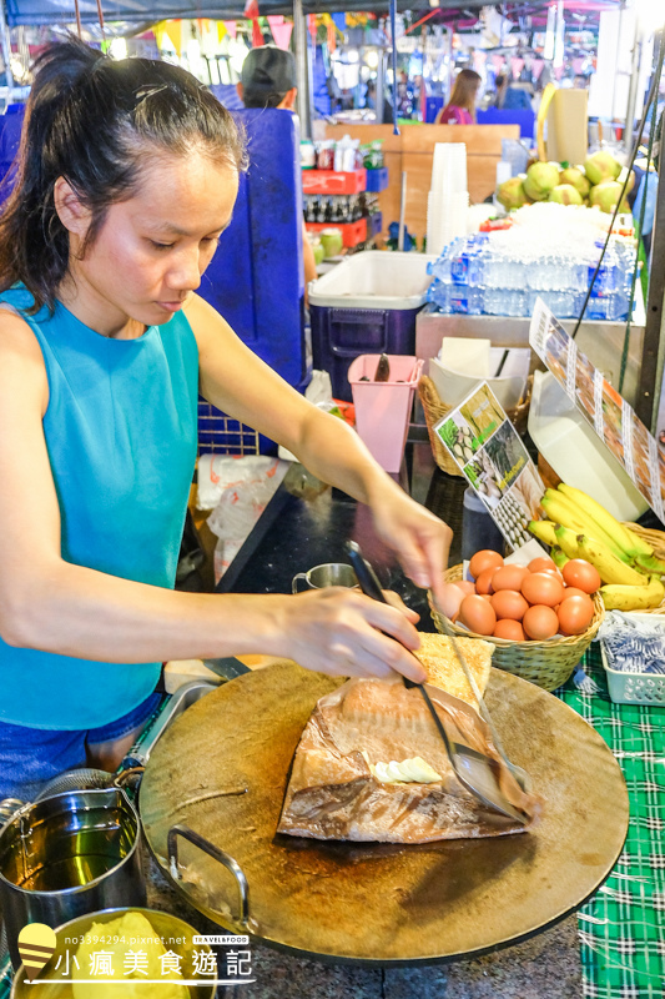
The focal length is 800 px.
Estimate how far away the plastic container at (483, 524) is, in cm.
202.9
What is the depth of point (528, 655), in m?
1.377
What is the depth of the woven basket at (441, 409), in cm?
235.9
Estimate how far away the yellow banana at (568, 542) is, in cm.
173.2
